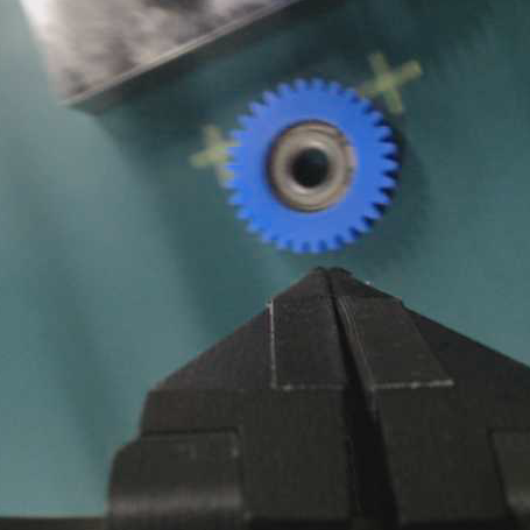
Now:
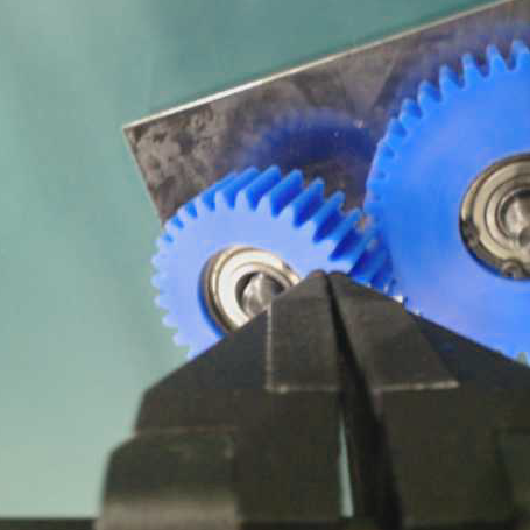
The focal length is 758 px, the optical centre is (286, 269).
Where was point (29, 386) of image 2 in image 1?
out of view
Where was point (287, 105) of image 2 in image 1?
out of view
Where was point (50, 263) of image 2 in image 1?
out of view
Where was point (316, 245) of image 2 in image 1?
out of view
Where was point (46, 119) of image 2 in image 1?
out of view
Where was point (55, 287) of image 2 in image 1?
out of view
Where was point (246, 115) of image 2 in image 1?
out of view
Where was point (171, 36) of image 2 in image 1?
out of view
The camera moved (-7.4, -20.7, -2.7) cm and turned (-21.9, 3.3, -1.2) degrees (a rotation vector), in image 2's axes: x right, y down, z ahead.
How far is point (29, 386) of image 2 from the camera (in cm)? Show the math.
Same point in image 1: out of view, so can't triangulate
Depth by eye ≈ 30.9 cm
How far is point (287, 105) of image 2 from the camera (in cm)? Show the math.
Same point in image 1: out of view, so can't triangulate
Depth by eye ≈ 20.8 cm
